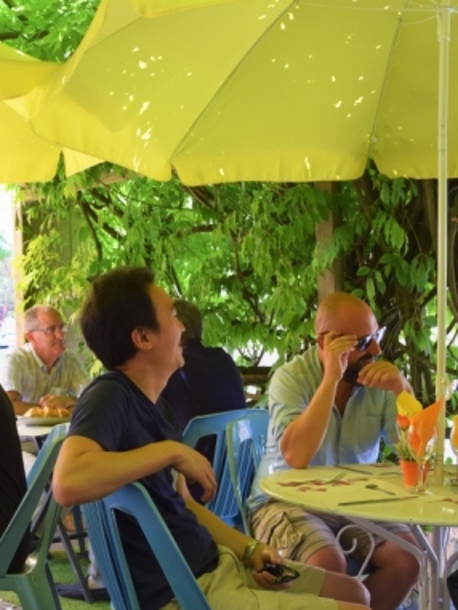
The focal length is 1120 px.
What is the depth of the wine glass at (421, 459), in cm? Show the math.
Endpoints: (424, 427), (418, 490)
Physical size ≈ 16.9 cm
Size in pixels = √((424 - 418)² + (490 - 427)²) = 63 px
Depth = focal length · physical size / size in pixels = 1120 · 16.9 / 63 = 300.4 cm
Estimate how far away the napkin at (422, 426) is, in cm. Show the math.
Endpoints: (412, 395), (413, 459)
Physical size ≈ 16.9 cm
Size in pixels = √((413 - 412)² + (459 - 395)²) = 64 px
Depth = focal length · physical size / size in pixels = 1120 · 16.9 / 64 = 295.8 cm
